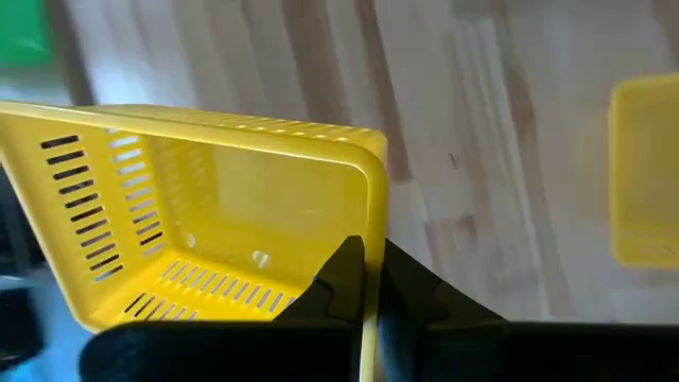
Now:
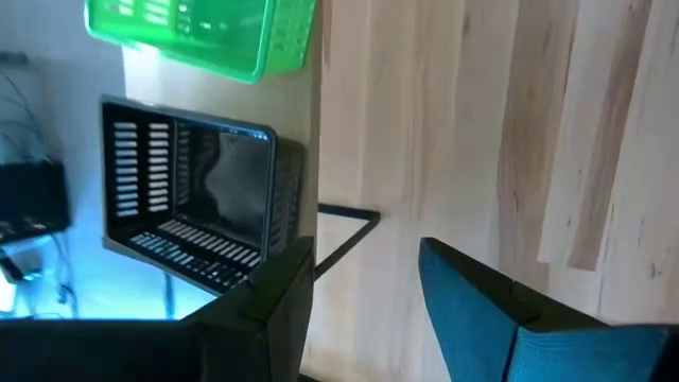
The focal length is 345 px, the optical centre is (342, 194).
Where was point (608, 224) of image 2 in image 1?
[405, 130]
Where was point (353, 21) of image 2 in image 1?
[163, 33]
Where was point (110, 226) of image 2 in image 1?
moved
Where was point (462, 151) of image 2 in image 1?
[276, 111]
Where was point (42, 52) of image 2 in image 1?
out of view
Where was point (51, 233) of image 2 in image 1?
[21, 360]
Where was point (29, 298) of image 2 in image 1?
out of view
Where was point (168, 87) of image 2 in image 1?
out of view
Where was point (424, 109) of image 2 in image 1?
[237, 86]
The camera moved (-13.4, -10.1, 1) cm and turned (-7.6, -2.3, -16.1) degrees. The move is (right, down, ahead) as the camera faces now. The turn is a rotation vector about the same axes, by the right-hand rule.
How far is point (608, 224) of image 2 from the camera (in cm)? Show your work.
Match in image 1: (405, 130)
Lens distortion: small
With the camera's turn undone = (405, 130) rotated by (7.6, 2.3, 16.1) degrees = (444, 104)
Parallax in x = 444 - 608 = -164 px
Pixels from centre = 444 - 342 = 102 px
Depth = (focal length * move right - pixels from centre * move ahead) / parallax = (345 * (-13.4) - 102 * 1) / (-164) = (-4623 - 102) / (-164) = -4725 / (-164) = 28.8 cm
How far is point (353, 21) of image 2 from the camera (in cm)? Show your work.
Match in image 1: (163, 33)
Lens distortion: small
With the camera's turn undone = (163, 33) rotated by (7.6, 2.3, 16.1) degrees = (227, -69)
Parallax in x = 227 - 353 = -126 px
Pixels from centre = 227 - 342 = -115 px
Depth = (focal length * move right - pixels from centre * move ahead) / parallax = (345 * (-13.4) - (-115) * 1) / (-126) = (-4623 - (-115)) / (-126) = -4508 / (-126) = 35.8 cm
